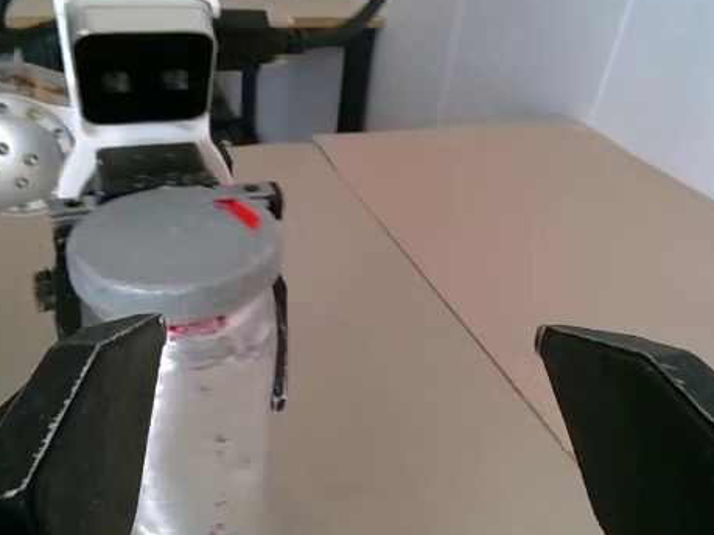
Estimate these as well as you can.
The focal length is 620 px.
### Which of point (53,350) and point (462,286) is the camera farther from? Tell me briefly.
point (462,286)

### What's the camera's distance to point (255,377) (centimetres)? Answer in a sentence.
I'd say 15.2cm.

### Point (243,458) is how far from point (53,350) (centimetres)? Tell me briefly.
roughly 10.1cm

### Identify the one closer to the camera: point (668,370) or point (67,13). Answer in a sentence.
Point (668,370) is the nearer one.

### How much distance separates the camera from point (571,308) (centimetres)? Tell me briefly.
Somewhere near 50.1cm.

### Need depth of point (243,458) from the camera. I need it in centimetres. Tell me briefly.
Somewhere near 16.5cm.

